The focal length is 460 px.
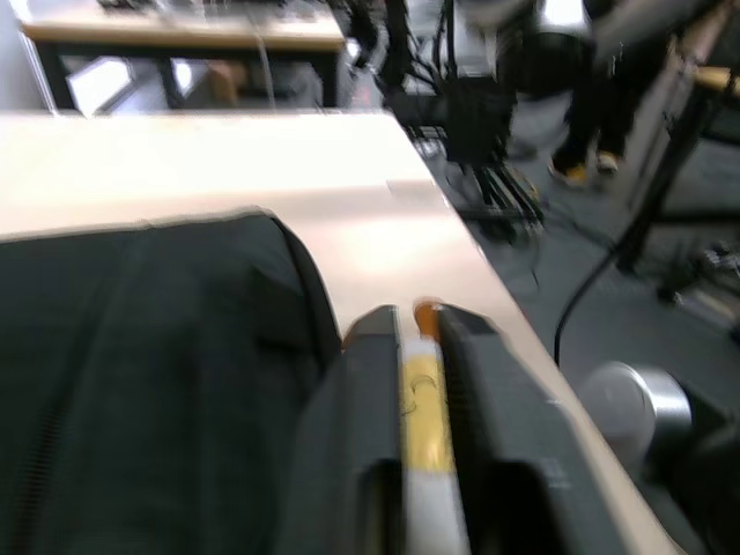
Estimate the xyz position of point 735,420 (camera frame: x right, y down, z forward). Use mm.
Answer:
(278, 109, 341)

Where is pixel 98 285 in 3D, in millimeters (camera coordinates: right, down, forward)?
(-133, 4, 225)

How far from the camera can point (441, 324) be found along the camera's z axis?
0.09 metres

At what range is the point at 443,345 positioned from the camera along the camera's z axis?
83 mm

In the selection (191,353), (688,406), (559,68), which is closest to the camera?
(191,353)

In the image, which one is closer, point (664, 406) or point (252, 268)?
point (252, 268)

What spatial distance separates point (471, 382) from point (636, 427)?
0.38 metres

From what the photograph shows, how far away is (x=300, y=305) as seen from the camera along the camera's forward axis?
0.716 ft

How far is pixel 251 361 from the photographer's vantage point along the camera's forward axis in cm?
18.9

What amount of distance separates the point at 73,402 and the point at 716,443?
1.352 ft

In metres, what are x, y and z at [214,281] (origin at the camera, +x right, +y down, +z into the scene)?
(-0.076, 0.002, 0.226)

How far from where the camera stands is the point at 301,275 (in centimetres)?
24.0

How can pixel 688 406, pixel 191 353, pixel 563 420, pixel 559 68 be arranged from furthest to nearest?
1. pixel 688 406
2. pixel 559 68
3. pixel 191 353
4. pixel 563 420

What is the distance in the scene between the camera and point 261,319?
20.8 centimetres

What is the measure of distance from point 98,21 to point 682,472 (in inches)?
52.64

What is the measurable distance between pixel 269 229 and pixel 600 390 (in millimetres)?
330

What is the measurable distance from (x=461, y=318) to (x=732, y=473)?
0.35m

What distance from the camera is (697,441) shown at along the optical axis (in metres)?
0.35

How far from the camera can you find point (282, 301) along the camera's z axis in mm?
218

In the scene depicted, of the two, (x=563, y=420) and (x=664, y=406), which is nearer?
(x=563, y=420)

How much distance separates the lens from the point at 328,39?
108.0 centimetres

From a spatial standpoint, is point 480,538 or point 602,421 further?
point 602,421

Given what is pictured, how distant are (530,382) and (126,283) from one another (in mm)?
212
